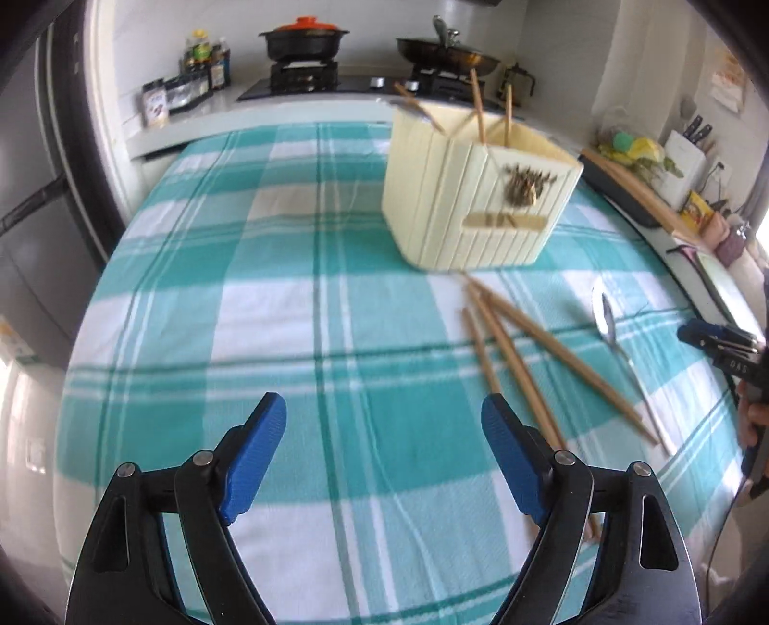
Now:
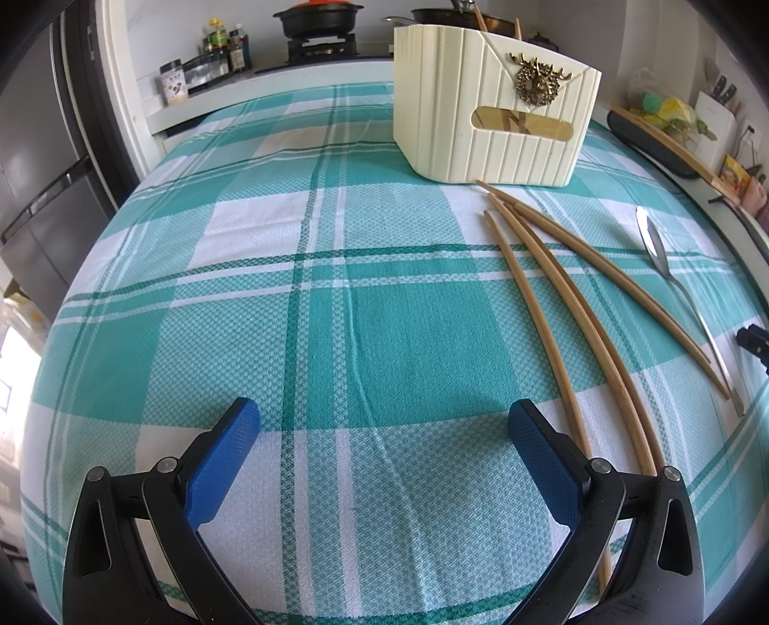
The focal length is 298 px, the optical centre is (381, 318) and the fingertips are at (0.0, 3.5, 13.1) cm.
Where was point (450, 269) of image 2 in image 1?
[438, 368]
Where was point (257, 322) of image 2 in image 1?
[293, 417]
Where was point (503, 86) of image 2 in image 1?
[494, 193]
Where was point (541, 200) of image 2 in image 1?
[511, 284]
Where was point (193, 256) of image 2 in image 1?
[214, 345]
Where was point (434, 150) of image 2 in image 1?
[425, 246]
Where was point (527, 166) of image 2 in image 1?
[503, 253]
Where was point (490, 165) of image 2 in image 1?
[472, 256]
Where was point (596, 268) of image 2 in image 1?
[550, 352]
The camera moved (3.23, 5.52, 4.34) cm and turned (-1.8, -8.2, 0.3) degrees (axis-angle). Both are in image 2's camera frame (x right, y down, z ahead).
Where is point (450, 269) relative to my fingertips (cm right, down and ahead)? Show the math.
In image 1: (438, 368)
Lens distortion: small
With the camera's turn undone = (438, 368) rotated by (1.8, 8.2, -0.3) degrees = (484, 360)
Shift in y = 360 - 269 = 91 px
Pixels from centre = 360 - 318 = 42 px
Depth = (focal length * move down - pixels from centre * move ahead) / shift = (298 * 5.52 - 42 * 4.34) / 91 = (1644.96 - 182.28) / 91 = 1462.68 / 91 = 16.1 cm
Right of the camera = (x - centre x) * depth / focal length = (450 - 381) * 16.1 / 298 = 3.7 cm
Down from the camera = (y - centre y) * depth / focal length = (269 - 318) * 16.1 / 298 = -2.6 cm
Offset = (right, down, depth) - fingertips = (3.7, -2.6, 16.1) - (0.0, 3.5, 13.1) = (3.7, -6.1, 3.0) cm
Is that point where the fingertips would close? no
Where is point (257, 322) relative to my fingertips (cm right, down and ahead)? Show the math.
In image 1: (293, 417)
Lens distortion: small
With the camera's turn undone = (293, 417) rotated by (1.8, 8.2, -0.3) degrees = (339, 404)
Shift in x = 339 - 257 = 82 px
Pixels from centre = 339 - 381 = -42 px
Depth = (focal length * move right - pixels from centre * move ahead) / shift = (298 * 3.23 - (-42) * 4.34) / 82 = (962.54 - (-182.28)) / 82 = 1144.82 / 82 = 14.0 cm
Right of the camera ~ -6.2 cm
Down from the camera ~ 0.2 cm
Offset = (right, down, depth) - fingertips = (-6.2, 0.2, 14.0) - (0.0, 3.5, 13.1) = (-6.2, -3.3, 0.9) cm
Is that point where the fingertips would close? no
